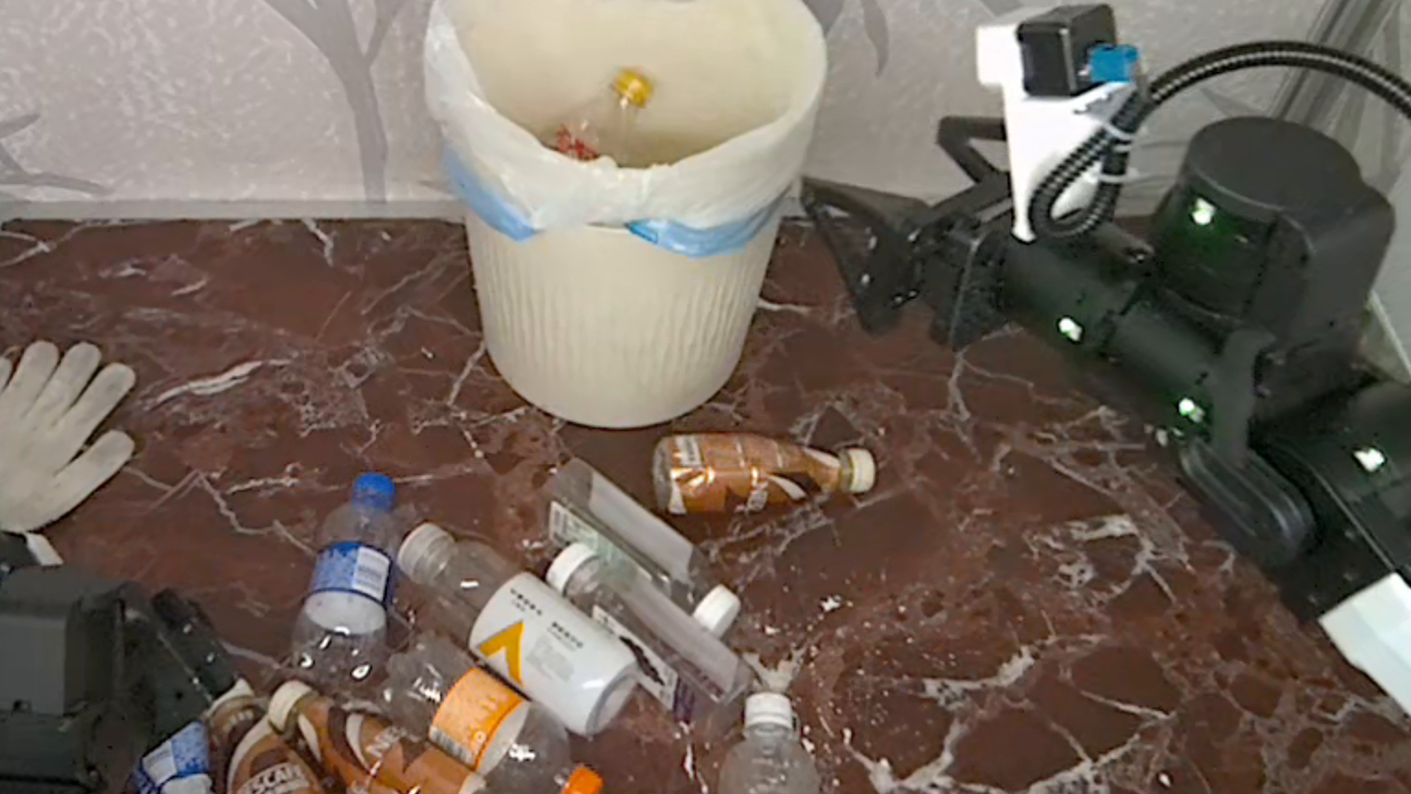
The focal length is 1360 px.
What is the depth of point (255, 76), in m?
1.178
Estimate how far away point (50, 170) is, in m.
1.255
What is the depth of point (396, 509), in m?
1.027
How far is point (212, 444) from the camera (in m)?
1.084
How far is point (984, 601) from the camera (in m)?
0.991
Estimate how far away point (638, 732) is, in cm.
92.7
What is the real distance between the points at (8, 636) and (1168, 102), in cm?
54.4
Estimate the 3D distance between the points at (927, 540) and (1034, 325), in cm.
48.6
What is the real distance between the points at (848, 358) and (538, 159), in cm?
40.4
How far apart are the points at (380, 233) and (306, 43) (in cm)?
18.4
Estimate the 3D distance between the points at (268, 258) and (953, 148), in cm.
70.9
